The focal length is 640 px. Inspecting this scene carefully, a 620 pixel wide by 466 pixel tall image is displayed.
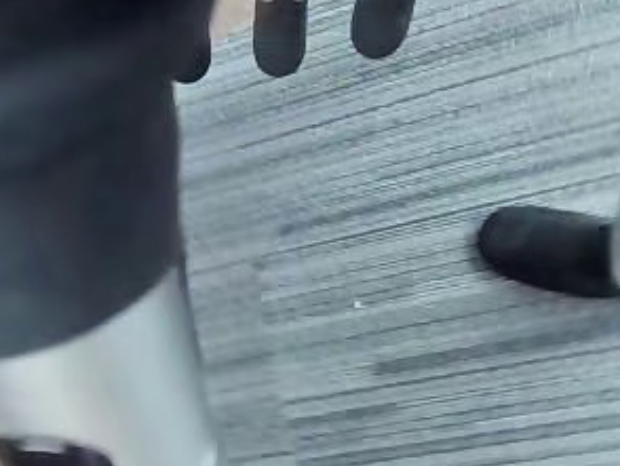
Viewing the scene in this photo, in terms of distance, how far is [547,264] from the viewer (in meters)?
0.552

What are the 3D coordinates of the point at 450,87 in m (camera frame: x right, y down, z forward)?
(0.128, -0.137, 0.622)

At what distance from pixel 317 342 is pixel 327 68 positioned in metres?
0.271

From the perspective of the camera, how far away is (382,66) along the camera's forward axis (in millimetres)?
637

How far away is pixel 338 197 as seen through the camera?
2.041 feet

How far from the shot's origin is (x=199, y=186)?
65.2cm

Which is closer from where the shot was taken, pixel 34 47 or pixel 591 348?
pixel 34 47

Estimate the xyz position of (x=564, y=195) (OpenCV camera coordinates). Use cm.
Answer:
(21.3, -3.3, 58.6)

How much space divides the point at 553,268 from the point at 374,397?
0.603 feet

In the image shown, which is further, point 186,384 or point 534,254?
point 534,254

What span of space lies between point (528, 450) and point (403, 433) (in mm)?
97

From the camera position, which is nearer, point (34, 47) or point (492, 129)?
point (34, 47)

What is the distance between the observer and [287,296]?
61.4cm

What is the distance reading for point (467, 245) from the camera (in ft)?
1.947

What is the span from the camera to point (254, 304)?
618mm

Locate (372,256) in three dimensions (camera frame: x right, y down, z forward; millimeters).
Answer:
(55, 21, 607)

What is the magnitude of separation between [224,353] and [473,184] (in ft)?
0.913

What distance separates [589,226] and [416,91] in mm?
192

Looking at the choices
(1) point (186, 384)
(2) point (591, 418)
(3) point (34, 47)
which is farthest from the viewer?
(2) point (591, 418)

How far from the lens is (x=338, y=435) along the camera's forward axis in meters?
0.584

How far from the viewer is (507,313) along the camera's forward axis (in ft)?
1.895

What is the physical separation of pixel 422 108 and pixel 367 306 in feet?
0.635

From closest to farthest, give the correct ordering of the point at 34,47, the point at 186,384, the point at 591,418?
the point at 34,47 → the point at 186,384 → the point at 591,418
